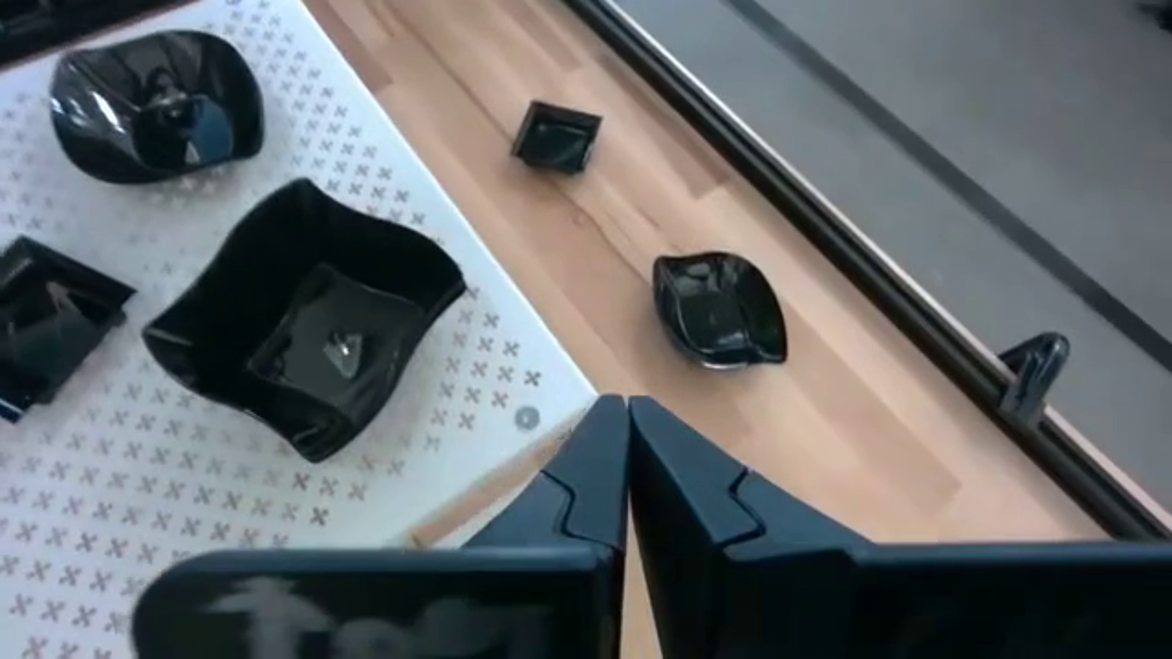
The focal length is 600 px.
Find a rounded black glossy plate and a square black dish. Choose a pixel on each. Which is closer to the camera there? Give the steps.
Rounded black glossy plate: pixel (718, 308), depth ≈ 41.2 cm
Square black dish: pixel (286, 337), depth ≈ 24.2 cm
Compare the depths: 24.2 < 41.2
Answer: square black dish
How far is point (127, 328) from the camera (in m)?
0.250
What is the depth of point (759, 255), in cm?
45.8
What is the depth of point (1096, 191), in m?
1.592
